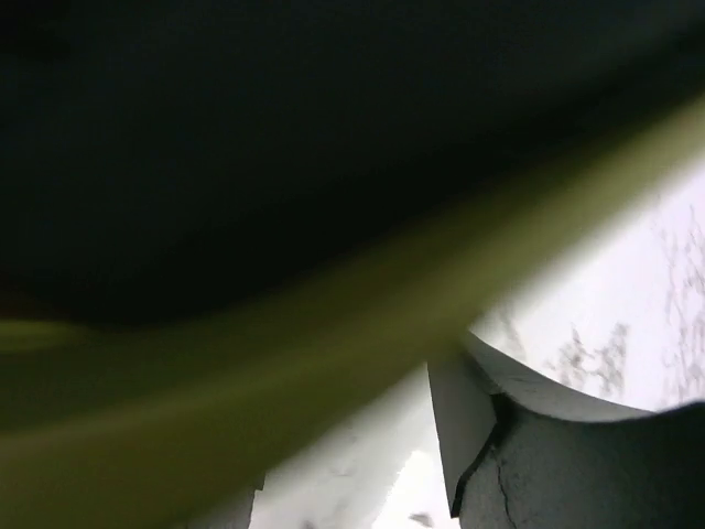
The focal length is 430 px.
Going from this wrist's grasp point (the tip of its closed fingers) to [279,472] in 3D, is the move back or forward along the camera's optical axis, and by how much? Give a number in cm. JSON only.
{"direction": "forward", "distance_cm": 4.9}

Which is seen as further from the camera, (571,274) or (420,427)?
(571,274)

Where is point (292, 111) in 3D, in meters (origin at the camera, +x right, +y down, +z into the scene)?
(-0.030, -0.069, 0.192)

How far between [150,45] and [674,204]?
367mm

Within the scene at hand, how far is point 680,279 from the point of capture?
0.33 meters

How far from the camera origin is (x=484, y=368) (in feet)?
0.30

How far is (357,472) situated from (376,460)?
0.037ft

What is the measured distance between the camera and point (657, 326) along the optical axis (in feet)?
1.04

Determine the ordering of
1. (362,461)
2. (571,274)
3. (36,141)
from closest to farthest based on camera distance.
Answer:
(36,141), (362,461), (571,274)

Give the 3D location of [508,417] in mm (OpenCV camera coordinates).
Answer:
(24, 24, 68)

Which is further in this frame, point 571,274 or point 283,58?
point 571,274

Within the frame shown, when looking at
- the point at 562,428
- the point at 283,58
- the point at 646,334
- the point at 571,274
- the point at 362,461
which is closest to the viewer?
the point at 562,428

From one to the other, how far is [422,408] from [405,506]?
0.168 feet

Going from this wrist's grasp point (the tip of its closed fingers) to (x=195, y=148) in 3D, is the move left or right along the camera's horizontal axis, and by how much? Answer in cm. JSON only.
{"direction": "left", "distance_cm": 6.7}

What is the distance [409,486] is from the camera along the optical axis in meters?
0.23

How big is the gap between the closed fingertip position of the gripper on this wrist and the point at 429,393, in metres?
0.11

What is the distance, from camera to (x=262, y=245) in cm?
19.3

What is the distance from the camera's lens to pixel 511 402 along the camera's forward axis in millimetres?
72

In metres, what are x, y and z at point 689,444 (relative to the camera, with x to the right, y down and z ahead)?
(0.027, 0.015, 0.035)

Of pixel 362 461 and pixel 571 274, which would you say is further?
pixel 571 274

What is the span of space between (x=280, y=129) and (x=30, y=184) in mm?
99

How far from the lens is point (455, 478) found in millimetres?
105

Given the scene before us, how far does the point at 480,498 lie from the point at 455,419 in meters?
0.02

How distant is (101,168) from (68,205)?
0.02 meters

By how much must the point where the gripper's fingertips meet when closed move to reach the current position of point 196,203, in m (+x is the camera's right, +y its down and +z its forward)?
(-0.067, -0.045, 0.033)

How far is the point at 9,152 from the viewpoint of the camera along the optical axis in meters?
0.16

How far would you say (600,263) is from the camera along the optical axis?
0.29 m
